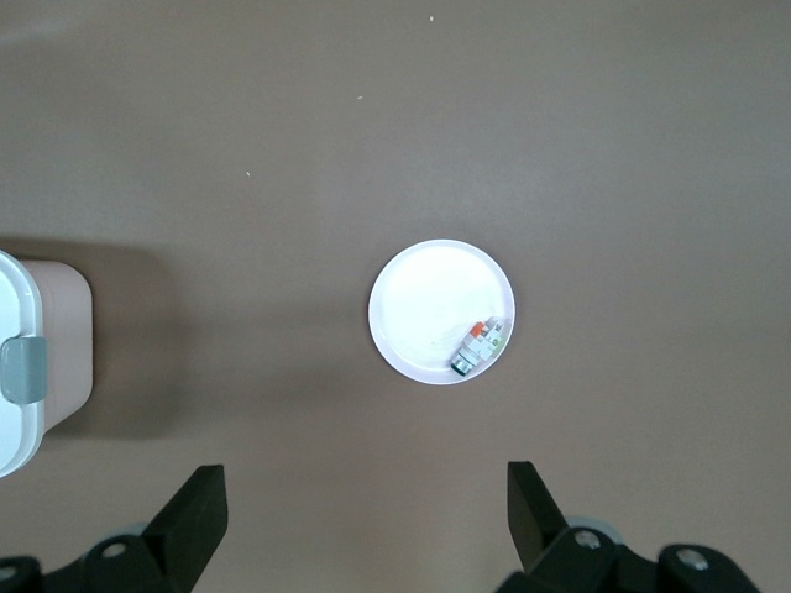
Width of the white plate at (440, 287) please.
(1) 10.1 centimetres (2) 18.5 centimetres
2
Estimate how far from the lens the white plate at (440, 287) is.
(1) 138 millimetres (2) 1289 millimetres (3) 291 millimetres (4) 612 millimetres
4
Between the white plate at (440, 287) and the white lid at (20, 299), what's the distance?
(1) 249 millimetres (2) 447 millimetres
2
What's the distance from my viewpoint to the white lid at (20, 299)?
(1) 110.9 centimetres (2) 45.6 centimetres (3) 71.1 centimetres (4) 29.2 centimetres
2
